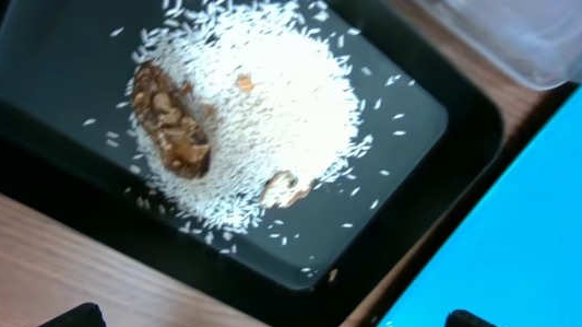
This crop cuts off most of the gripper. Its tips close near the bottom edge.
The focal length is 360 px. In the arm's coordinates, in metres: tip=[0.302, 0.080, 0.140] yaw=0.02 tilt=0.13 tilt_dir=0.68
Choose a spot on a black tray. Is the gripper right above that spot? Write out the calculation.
Black tray: pixel (49, 170)
Where the gripper would land: (251, 169)
Gap right in the image ≈ -0.123 m
Gap up in the image ≈ 0.001 m
Image right, in the arm's axes = (cos(yaw), sin(yaw)) = (cos(0.02), sin(0.02)) = (1.000, 0.020)
Image up, in the arm's axes = (-sin(yaw), cos(yaw)) = (-0.020, 1.000)
Move = gap right × image right + gap up × image up = -0.123 × (1.000, 0.020) + 0.001 × (-0.020, 1.000) = (-0.123, -0.001) m
Target = tip + move = (0.302, 0.080) + (-0.123, -0.001) = (0.179, 0.079) m
Length of the move = √((-0.123)² + (-0.001)²) = 0.123 m
Lined up (within 0.02 m)? 0.123 ≥ 0.02, so no
